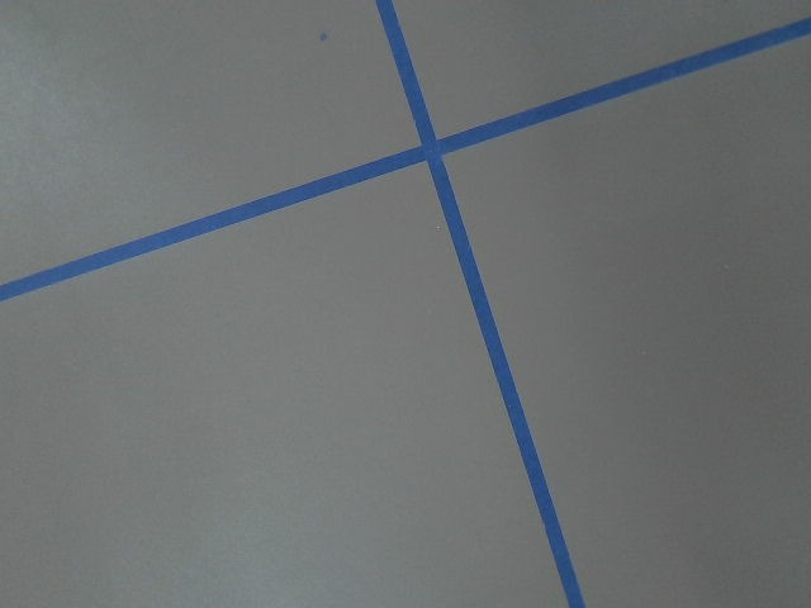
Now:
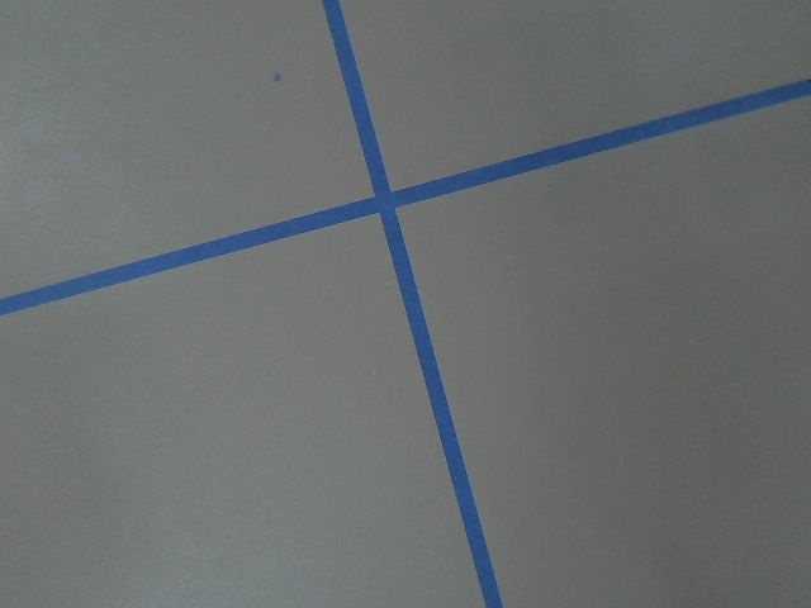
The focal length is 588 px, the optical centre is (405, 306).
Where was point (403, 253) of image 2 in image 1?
[451, 198]
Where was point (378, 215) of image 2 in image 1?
[426, 163]
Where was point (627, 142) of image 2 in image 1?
[659, 81]
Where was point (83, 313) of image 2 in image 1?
[152, 270]
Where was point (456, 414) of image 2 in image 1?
[508, 347]
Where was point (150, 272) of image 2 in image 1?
[213, 228]
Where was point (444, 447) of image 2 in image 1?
[498, 379]
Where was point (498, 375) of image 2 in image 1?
[546, 308]
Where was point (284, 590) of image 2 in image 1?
[355, 519]
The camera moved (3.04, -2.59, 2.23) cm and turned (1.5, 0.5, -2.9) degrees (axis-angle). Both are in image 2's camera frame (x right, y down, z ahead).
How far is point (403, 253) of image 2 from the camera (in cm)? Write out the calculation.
Same point in image 1: (451, 198)
Lens distortion: small
Without the rotation = (451, 198) rotated by (-1.5, -0.5, 2.9) degrees = (451, 216)
Parallax in x = 451 − 403 = 48 px
Pixels from centre = 451 − 405 = 46 px
Depth = (focal length × move right − pixels from centre × move ahead) / parallax = (588 × 3.04 − 46 × 2.23) / 48 = (1787.52 − 102.58) / 48 = 1684.94 / 48 = 35.1 cm
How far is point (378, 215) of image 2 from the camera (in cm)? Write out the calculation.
Same point in image 1: (426, 163)
Lens distortion: small
Without the rotation = (426, 163) rotated by (-1.5, -0.5, 2.9) degrees = (428, 180)
Parallax in x = 428 − 378 = 50 px
Pixels from centre = 428 − 405 = 23 px
Depth = (focal length × move right − pixels from centre × move ahead) / parallax = (588 × 3.04 − 23 × 2.23) / 50 = (1787.52 − 51.29) / 50 = 1736.23 / 50 = 34.7 cm
